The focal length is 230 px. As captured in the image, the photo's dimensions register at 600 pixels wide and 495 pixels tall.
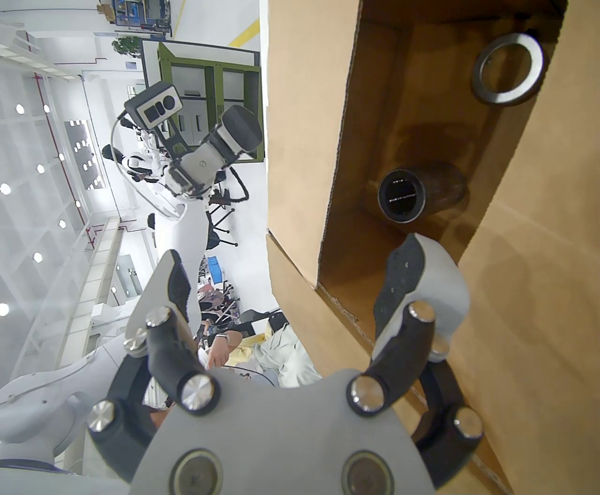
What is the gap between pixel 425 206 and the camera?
18.6 cm

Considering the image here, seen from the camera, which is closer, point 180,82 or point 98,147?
point 180,82

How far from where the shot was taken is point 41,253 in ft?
13.672

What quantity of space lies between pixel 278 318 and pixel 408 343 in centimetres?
125.8

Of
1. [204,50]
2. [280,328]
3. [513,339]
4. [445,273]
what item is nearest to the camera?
[445,273]

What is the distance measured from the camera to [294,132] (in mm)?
170

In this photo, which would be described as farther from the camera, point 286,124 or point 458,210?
point 458,210

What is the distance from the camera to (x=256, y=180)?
7.765 ft

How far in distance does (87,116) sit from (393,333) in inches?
284.85

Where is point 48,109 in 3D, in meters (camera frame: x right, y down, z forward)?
(-5.325, -2.852, 4.480)

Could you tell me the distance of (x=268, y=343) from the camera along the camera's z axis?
42.42 inches

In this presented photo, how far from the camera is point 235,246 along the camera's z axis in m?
3.649

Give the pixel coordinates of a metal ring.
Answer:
(510, 99)

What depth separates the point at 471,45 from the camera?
6.70 inches

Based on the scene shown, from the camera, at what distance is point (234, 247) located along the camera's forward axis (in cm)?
367.6

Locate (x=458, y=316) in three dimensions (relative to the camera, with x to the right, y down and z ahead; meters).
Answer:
(0.058, 0.027, 0.072)

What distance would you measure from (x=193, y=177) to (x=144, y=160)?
3.225 metres

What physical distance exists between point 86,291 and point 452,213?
695.4 cm

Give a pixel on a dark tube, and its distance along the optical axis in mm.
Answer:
[436,187], 186 mm
